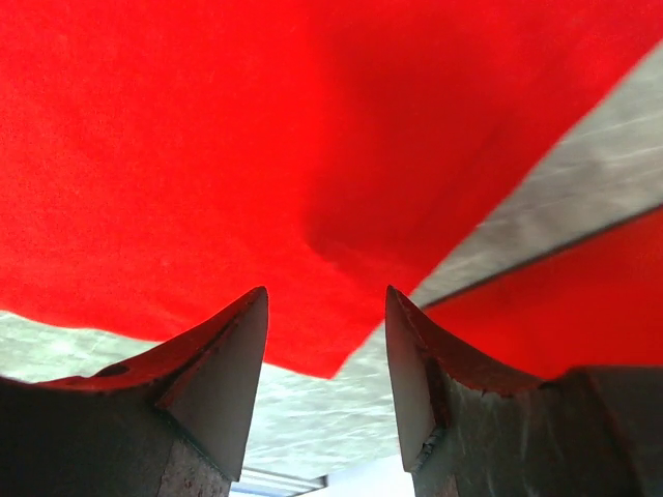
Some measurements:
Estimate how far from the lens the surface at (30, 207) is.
155 mm
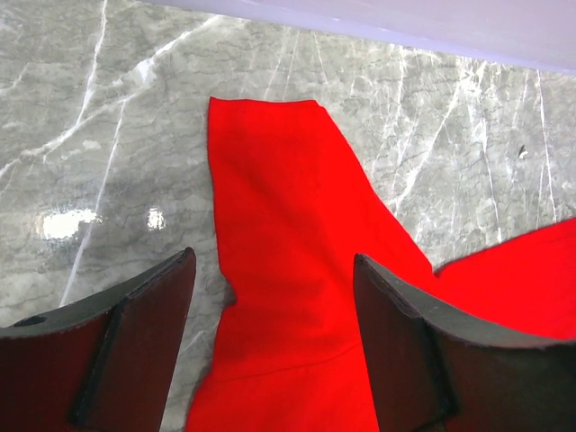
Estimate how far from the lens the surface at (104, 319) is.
79 mm
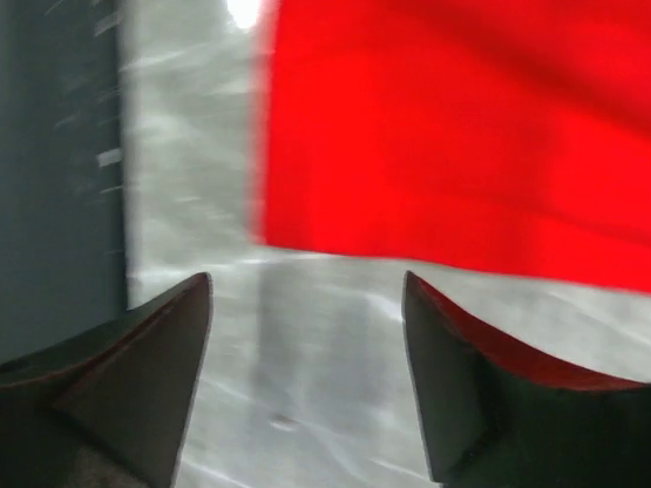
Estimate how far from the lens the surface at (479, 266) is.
202 mm
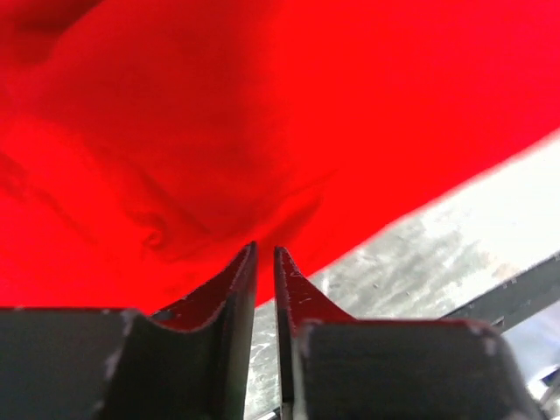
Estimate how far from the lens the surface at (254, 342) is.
248 mm
